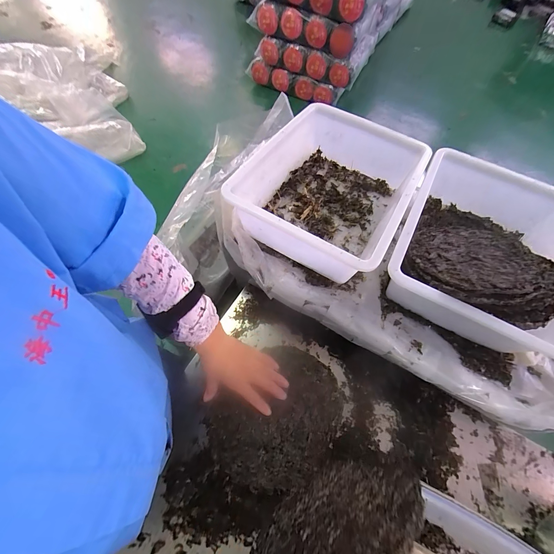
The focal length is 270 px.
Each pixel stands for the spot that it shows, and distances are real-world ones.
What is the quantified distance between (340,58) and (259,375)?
2348 mm

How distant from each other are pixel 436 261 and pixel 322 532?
0.404 metres

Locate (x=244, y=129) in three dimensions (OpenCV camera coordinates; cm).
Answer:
(-11.4, -52.5, 99.4)

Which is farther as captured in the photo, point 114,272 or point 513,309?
point 513,309

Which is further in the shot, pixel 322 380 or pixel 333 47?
pixel 333 47

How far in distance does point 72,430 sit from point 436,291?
444mm

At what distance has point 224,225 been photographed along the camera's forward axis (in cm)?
53.9

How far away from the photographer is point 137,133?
71.82 inches

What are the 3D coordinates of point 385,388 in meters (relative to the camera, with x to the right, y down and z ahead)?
(0.242, 0.248, 0.591)

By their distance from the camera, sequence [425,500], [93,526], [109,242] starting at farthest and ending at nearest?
1. [425,500]
2. [109,242]
3. [93,526]

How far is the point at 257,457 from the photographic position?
0.450 m

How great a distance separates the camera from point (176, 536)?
0.488 meters

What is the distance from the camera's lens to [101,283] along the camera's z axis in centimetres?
29.7

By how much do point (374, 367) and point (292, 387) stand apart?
8.76 inches

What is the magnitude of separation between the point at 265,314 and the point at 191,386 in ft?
0.746

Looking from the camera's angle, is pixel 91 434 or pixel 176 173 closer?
pixel 91 434

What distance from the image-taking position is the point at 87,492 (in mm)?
192

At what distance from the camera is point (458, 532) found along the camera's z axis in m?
0.366

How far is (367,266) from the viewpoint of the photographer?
39.7cm

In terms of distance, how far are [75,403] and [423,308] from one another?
0.483 m

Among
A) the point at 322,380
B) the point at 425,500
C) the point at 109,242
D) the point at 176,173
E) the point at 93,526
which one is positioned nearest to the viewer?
the point at 93,526

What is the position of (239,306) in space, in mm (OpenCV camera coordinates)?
(-91, 73, 685)

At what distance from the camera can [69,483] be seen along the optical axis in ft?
0.593
